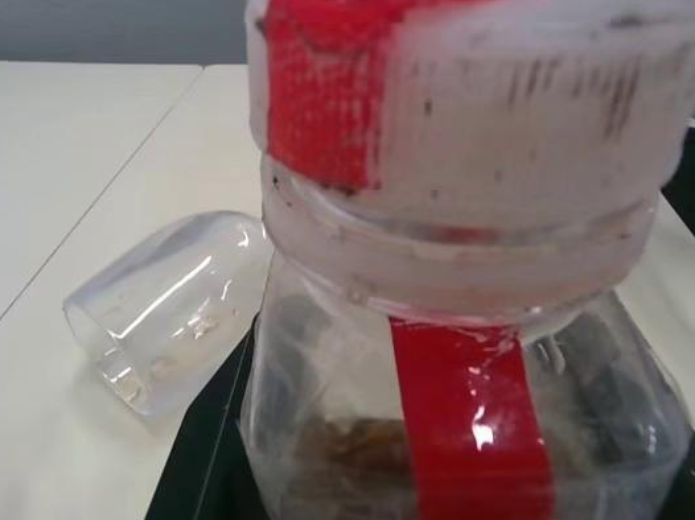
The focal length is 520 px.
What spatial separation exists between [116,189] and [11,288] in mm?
107

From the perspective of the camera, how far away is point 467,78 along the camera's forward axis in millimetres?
77

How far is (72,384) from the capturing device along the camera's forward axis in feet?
0.781

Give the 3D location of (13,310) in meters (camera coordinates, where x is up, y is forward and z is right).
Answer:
(-0.027, 0.276, -0.175)

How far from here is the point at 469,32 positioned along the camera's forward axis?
0.252 ft

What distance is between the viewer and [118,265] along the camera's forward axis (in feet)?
0.691

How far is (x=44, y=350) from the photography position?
25.4cm

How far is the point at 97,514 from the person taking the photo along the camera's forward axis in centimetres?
19.3

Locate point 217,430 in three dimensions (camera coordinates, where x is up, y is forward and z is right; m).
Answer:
(-0.022, 0.066, -0.016)

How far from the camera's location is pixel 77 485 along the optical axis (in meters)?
0.202

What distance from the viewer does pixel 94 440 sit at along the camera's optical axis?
0.217 metres

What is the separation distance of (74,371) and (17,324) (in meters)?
0.053

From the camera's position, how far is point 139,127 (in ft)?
1.476

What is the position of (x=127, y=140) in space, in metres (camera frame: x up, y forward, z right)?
(0.098, 0.430, -0.180)
